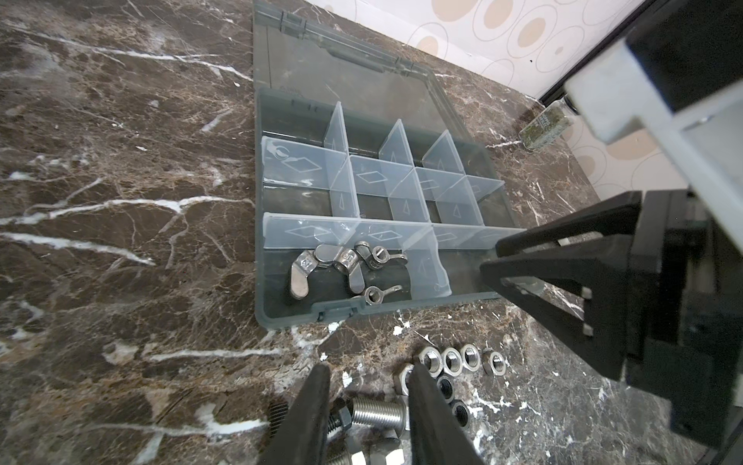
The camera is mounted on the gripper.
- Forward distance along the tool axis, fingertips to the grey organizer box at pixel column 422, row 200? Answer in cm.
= 18
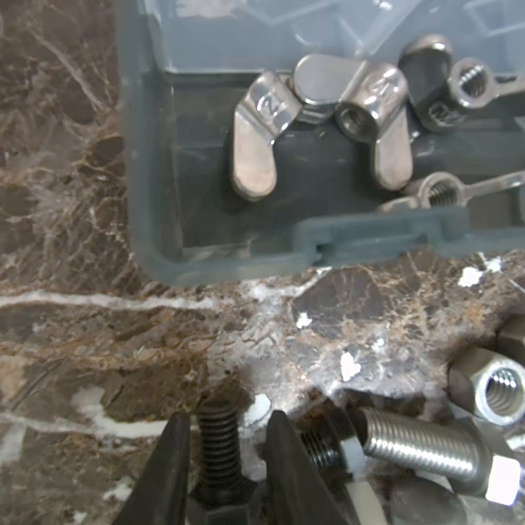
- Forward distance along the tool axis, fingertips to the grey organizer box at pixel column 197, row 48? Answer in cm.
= 5
